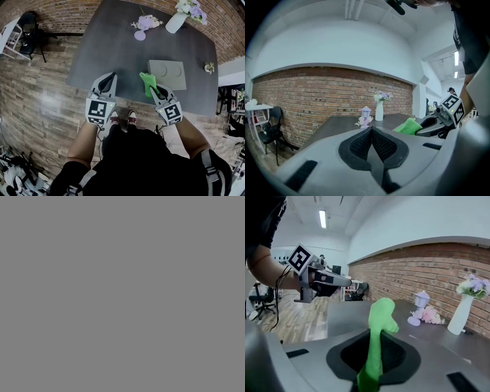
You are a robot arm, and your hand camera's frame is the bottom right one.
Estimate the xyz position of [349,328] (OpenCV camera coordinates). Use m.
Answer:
(-0.074, 0.138, 0.273)

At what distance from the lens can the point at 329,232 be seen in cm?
312.4

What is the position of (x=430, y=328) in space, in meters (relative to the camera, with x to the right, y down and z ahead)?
(0.346, 0.194, 0.297)

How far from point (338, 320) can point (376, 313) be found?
268mm

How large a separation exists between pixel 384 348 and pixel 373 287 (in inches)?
57.03

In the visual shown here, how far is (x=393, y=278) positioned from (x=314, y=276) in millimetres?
1002

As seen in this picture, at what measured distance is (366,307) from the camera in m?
0.490

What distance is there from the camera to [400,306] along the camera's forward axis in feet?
1.958

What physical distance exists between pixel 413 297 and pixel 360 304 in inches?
23.69

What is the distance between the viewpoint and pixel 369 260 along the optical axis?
5.737ft

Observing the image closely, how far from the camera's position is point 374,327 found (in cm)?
10.1

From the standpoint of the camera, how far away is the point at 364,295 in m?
1.914

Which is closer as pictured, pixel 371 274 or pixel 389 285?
pixel 389 285

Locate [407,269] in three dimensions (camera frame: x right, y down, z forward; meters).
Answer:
(0.489, -0.309, 0.799)

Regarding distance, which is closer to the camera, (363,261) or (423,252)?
(423,252)

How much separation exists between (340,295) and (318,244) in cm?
302.2

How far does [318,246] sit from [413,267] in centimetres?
451.6

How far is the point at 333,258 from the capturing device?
3.557 meters

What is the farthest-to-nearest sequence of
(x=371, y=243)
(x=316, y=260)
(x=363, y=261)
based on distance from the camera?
(x=363, y=261) → (x=371, y=243) → (x=316, y=260)

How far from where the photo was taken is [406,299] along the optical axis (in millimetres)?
811

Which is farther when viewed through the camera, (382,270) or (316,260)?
(382,270)

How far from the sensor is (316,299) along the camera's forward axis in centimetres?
222.8

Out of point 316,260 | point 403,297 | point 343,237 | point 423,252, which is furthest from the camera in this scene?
point 343,237
